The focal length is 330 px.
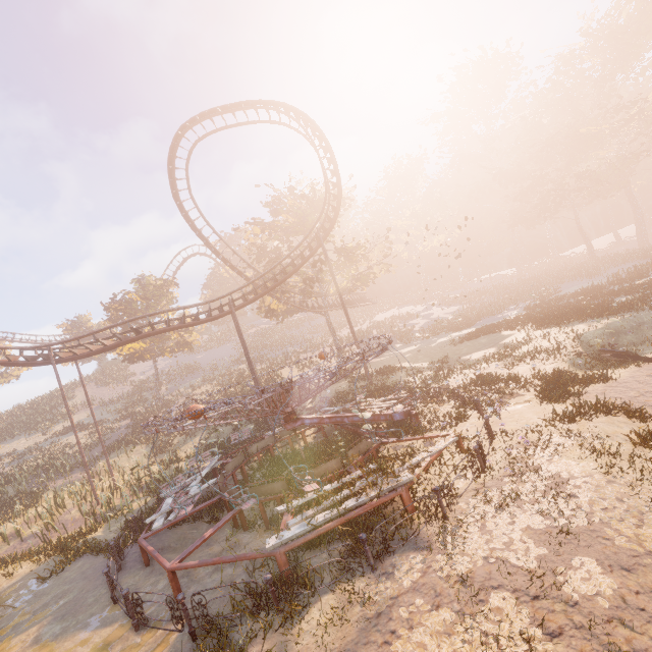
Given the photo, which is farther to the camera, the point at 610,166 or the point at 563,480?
the point at 610,166

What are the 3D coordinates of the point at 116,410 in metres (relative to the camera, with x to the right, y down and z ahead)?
(-26.57, 10.67, 41.38)

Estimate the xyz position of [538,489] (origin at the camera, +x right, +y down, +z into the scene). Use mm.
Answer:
(4678, 3601, 7180)

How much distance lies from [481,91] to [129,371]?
264 feet

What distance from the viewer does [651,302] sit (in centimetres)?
1667

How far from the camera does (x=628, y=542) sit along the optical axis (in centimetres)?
538

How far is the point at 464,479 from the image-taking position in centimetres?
851

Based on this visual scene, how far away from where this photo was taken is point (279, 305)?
34062 mm

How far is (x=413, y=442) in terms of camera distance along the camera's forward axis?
11.8m

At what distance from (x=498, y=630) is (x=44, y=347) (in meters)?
25.8

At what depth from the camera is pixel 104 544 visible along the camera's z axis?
1312 centimetres

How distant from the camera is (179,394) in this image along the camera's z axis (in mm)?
43188

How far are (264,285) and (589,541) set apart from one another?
21357 mm

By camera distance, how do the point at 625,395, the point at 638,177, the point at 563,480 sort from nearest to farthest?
the point at 563,480
the point at 625,395
the point at 638,177

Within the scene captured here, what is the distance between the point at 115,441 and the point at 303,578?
101 ft

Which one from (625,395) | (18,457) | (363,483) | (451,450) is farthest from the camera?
(18,457)

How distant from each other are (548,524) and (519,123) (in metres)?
74.5

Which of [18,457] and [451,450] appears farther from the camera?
[18,457]

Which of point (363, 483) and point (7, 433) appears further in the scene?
point (7, 433)

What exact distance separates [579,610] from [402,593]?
8.57ft

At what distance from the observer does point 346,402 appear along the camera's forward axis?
19.6 metres

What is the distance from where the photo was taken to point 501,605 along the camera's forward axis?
4922 mm

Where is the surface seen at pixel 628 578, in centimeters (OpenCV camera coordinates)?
(442, 369, 477)
